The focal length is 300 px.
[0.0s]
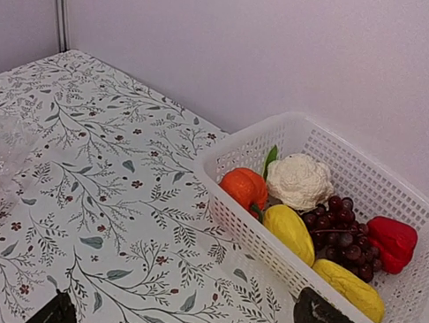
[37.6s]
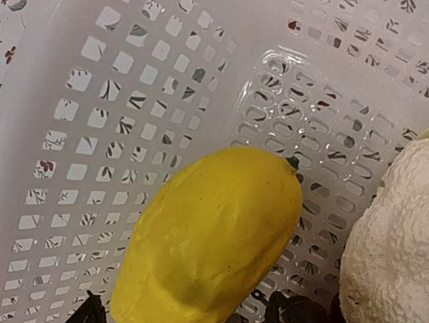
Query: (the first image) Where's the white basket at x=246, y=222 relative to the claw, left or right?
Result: right
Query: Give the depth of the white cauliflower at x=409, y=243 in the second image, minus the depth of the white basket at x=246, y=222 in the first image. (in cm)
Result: -23.2
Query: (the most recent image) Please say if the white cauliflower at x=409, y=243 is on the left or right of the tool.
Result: right
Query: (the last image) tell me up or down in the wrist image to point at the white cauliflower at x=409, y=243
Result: up
